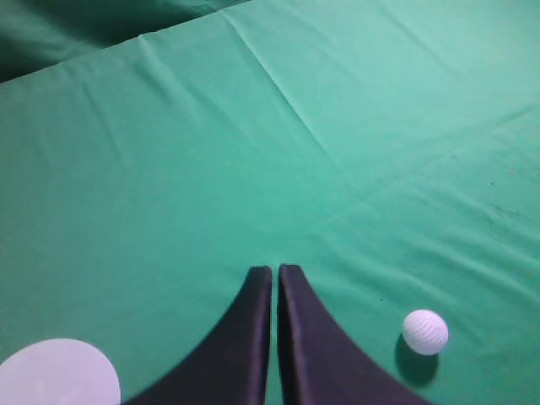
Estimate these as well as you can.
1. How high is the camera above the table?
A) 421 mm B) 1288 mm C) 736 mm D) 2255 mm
A)
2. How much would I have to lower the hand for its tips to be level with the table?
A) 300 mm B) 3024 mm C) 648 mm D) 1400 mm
A)
